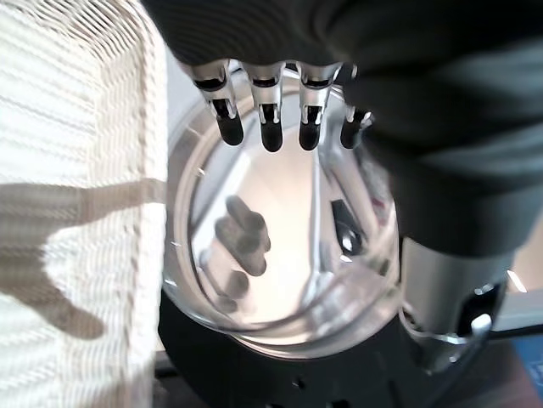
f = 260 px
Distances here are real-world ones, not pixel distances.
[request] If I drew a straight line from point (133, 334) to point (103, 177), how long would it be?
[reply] 0.141 metres.
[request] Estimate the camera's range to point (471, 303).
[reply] 0.074 metres.
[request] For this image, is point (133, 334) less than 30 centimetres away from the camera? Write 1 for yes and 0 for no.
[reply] 1
